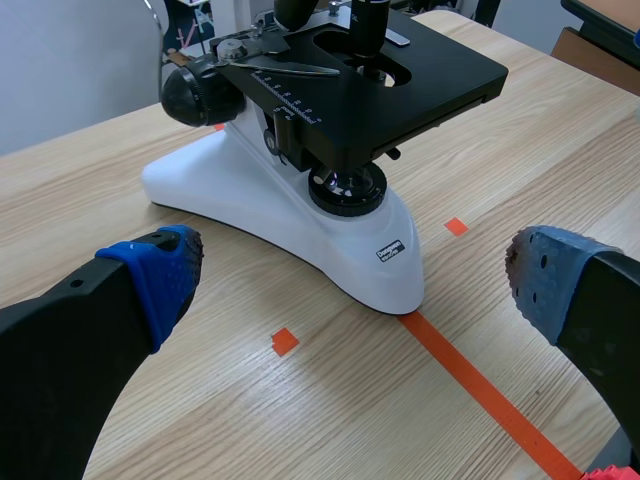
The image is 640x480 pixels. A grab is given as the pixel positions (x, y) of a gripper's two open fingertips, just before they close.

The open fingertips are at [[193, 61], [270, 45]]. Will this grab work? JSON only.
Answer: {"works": false, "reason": "slips"}

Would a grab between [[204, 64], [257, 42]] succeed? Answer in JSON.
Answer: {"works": false, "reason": "slips"}

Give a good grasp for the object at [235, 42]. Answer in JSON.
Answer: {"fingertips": [[224, 74], [240, 34]]}

